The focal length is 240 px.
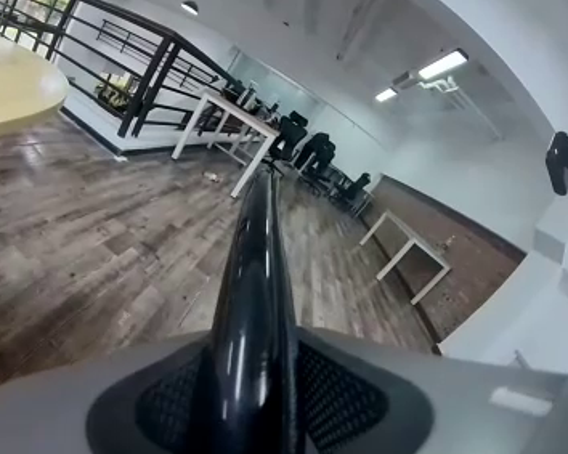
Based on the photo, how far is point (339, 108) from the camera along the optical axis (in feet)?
18.625

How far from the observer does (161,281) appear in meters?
0.999

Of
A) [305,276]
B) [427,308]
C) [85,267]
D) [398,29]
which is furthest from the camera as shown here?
[398,29]

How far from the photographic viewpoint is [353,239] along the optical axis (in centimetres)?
405.5

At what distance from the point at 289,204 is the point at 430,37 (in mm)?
3689

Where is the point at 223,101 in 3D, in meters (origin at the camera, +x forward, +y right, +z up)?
(1.954, -0.525, 1.124)

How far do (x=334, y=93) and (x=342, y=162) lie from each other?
69.91 inches

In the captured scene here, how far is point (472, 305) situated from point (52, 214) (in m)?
3.644

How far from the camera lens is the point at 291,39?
17.063ft

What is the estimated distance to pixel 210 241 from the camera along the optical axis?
4.921 ft

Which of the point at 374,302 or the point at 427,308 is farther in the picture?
the point at 427,308

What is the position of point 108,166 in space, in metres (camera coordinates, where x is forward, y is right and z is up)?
(1.371, -1.197, 0.411)

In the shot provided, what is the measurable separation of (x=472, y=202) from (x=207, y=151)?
12.570 feet

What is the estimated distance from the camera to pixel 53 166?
3.311 ft

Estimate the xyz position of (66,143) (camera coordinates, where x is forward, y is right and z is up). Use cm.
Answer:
(122.3, -148.6, 56.5)

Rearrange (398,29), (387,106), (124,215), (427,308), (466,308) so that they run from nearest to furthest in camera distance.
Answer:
(124,215) < (466,308) < (427,308) < (398,29) < (387,106)

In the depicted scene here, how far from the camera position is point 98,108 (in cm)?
170.0

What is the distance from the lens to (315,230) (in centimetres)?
316.8

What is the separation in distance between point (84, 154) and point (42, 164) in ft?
1.165

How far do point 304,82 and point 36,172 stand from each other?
19.827ft

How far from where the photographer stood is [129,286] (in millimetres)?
866

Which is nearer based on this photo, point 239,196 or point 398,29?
point 239,196

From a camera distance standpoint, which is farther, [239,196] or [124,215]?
[239,196]
